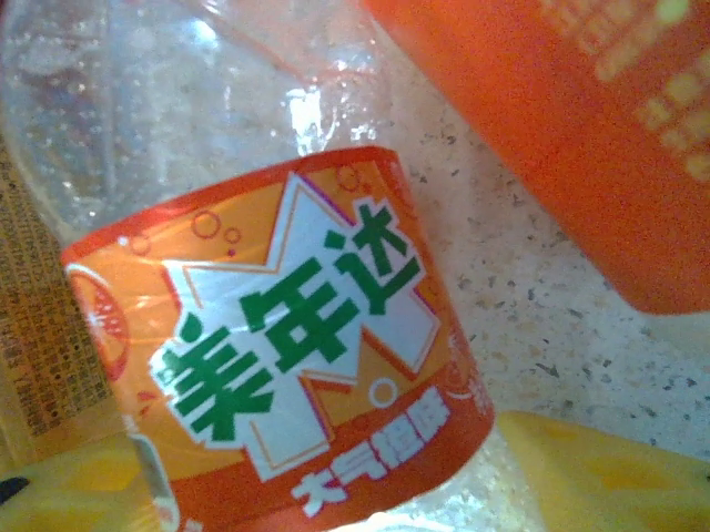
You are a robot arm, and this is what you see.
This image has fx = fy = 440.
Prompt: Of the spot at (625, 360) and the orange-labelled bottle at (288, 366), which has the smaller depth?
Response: The orange-labelled bottle at (288, 366)

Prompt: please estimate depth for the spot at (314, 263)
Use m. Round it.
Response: 0.06 metres

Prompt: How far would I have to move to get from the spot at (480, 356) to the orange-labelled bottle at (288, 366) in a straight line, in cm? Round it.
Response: 6 centimetres

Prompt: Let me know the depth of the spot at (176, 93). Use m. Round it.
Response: 0.10 metres

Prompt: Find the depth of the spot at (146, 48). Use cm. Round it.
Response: 10 centimetres

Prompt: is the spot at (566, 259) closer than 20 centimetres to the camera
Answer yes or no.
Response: Yes

